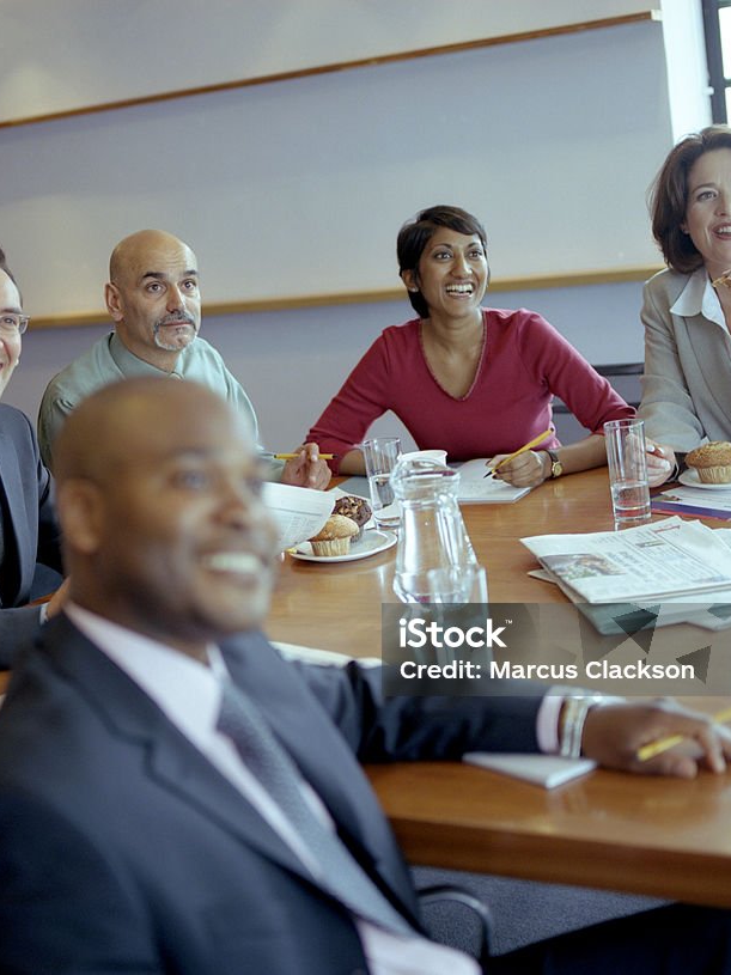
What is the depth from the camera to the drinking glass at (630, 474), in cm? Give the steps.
Edge pixels: (623, 419), (633, 526)
True size across the line of sight ≈ 18.6 cm
Size in pixels = √((633 − 623)² + (526 − 419)²) = 107 px
Focal length ≈ 1190 px
Depth = focal length × true size / size in pixels = 1190 × 18.6 / 107 = 206.9 cm
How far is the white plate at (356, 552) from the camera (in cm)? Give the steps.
Edge pixels: (293, 558), (396, 535)
True size across the line of sight ≈ 19.5 cm
Size in pixels = √((396 − 293)² + (558 − 535)²) = 106 px
Depth = focal length × true size / size in pixels = 1190 × 19.5 / 106 = 218.9 cm
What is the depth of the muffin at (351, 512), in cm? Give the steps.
Edge pixels: (337, 498), (363, 531)
True size across the line of sight ≈ 8.1 cm
Size in pixels = √((363 − 337)² + (531 − 498)²) = 42 px
Depth = focal length × true size / size in pixels = 1190 × 8.1 / 42 = 229.5 cm
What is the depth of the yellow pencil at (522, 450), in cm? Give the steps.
Edge pixels: (488, 471), (554, 429)
True size across the line of sight ≈ 16.2 cm
Size in pixels = √((554 − 488)² + (471 − 429)²) = 78 px
Depth = focal length × true size / size in pixels = 1190 × 16.2 / 78 = 247.2 cm
